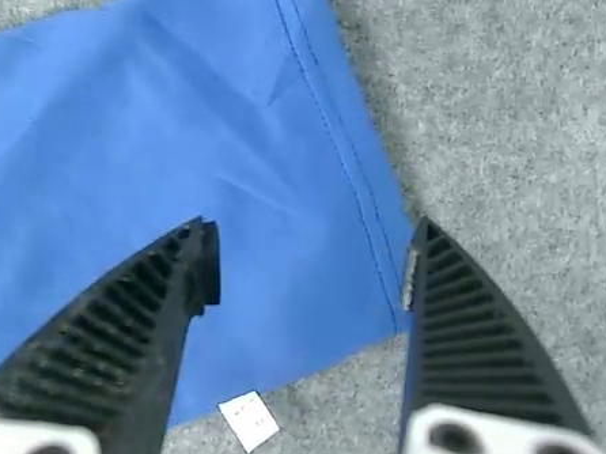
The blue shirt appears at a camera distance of 0.214 metres.
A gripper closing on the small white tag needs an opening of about 0.015 metres.
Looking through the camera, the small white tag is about 0.220 metres away.
